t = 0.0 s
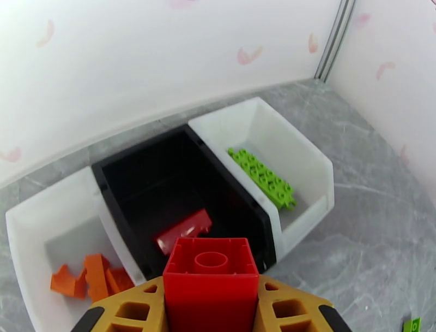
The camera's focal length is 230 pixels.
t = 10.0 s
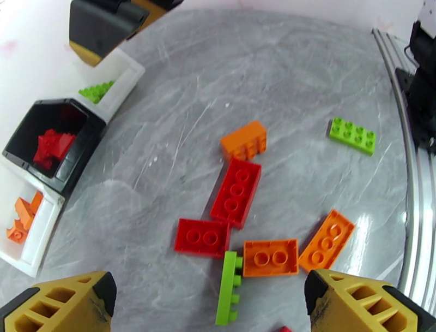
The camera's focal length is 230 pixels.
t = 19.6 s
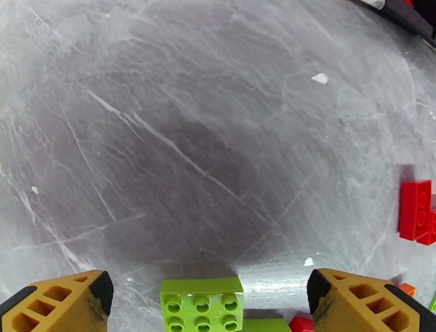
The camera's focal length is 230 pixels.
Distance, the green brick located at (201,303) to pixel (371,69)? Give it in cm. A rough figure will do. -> 22
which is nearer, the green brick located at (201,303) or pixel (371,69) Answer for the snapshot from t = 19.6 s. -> green brick located at (201,303)
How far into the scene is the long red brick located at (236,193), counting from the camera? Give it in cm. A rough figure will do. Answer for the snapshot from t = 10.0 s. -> 22
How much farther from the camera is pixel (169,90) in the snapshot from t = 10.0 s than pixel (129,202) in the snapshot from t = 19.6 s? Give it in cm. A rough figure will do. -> 21
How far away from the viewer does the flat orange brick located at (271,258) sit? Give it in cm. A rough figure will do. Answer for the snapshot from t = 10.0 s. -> 19
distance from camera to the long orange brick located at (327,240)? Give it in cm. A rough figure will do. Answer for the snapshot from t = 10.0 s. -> 19
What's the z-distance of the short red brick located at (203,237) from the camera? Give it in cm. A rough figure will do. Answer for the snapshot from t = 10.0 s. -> 20
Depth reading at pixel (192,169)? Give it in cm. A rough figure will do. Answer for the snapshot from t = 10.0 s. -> 26
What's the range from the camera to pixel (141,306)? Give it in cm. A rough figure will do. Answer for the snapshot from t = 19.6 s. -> 13
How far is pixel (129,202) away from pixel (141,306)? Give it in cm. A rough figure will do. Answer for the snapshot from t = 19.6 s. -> 7
